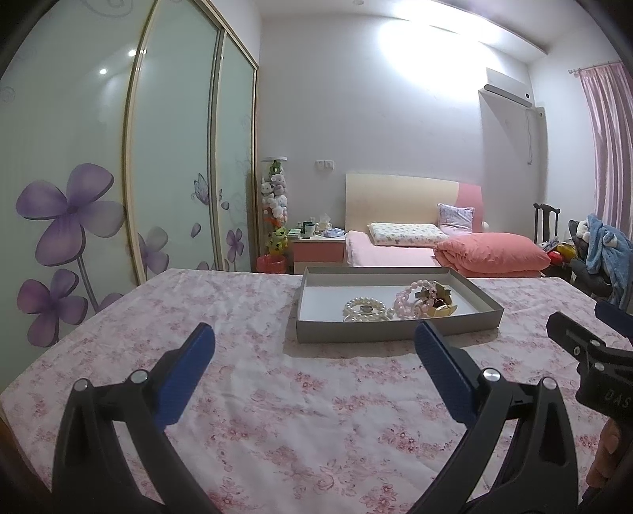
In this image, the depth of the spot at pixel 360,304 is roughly 0.40 m.
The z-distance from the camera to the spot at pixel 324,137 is 2.11 m.
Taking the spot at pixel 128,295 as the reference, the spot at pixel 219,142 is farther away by 1.05 m.
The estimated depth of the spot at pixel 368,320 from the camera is 0.35 m.
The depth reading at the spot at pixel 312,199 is 2.29 m.
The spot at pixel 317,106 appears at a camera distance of 2.03 m.
